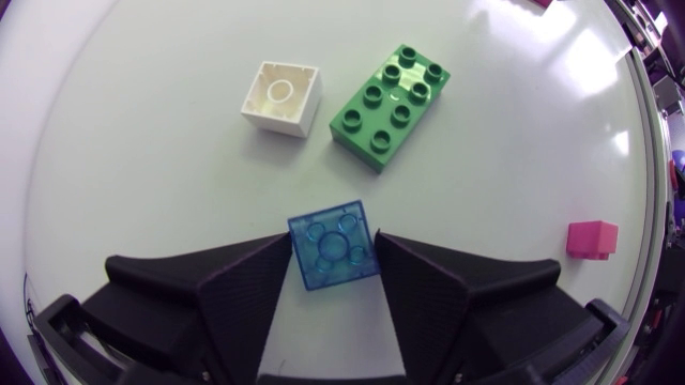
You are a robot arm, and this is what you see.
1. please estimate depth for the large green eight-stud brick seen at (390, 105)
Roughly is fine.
The depth is 0.11 m.
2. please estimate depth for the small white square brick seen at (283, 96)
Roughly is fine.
The depth is 0.11 m.
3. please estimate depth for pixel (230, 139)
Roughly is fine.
The depth is 0.13 m.
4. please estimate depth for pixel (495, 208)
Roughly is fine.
The depth is 0.11 m.
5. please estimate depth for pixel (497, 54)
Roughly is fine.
The depth is 0.13 m.
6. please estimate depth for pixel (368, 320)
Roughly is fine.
The depth is 0.11 m.
